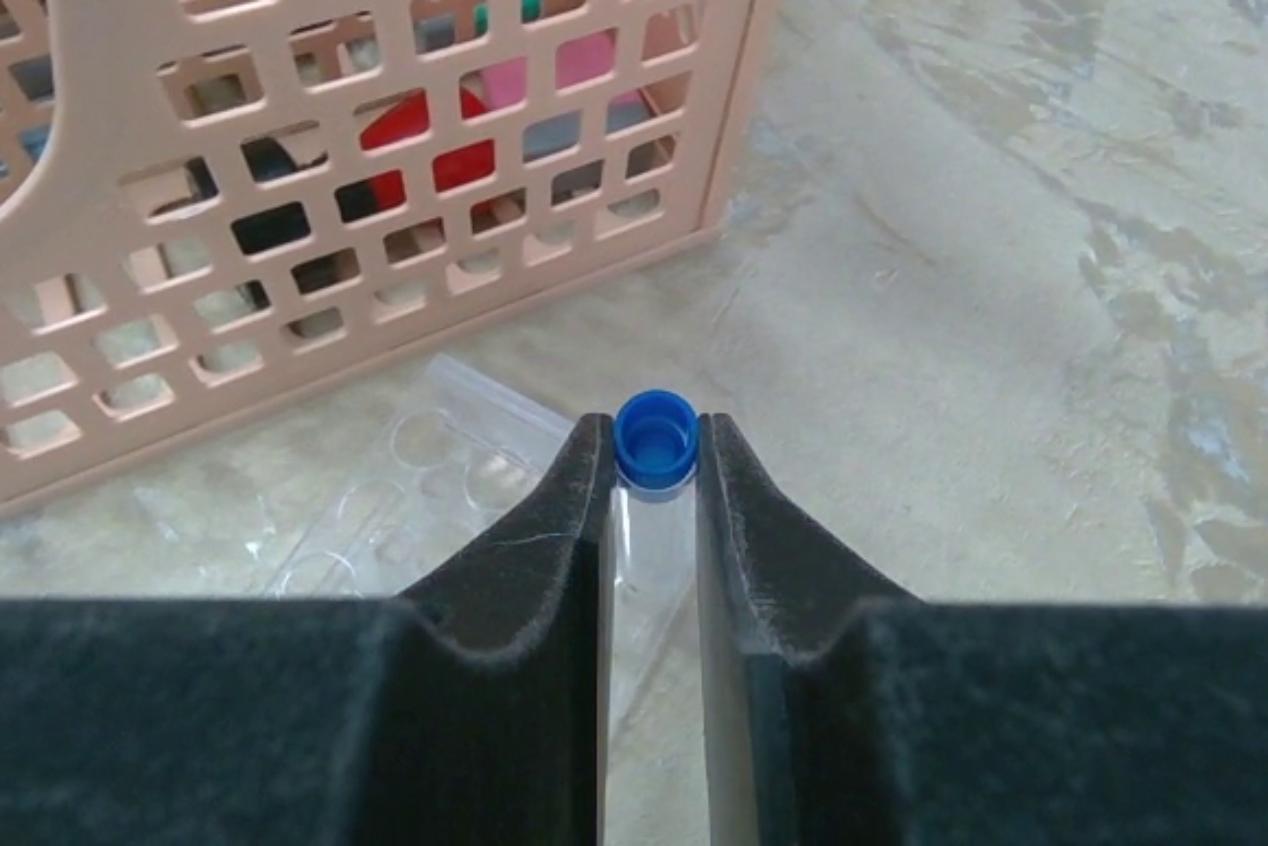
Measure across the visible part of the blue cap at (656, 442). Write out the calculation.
Actual span ≈ 1.4 cm
Endpoints: (656, 390), (656, 490)
Span in pixels = 490 - 390 = 100 px
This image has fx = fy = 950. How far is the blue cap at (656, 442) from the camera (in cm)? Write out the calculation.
Distance = focal length · actual span / span in pixels = 950 · 1.4 / 100 = 13.3 cm
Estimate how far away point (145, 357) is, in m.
0.203
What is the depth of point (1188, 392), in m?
0.278
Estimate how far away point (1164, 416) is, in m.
0.273
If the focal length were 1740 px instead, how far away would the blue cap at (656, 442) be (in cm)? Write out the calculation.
Distance = focal length · actual span / span in pixels = 1740 · 1.4 / 100 = 24.4 cm
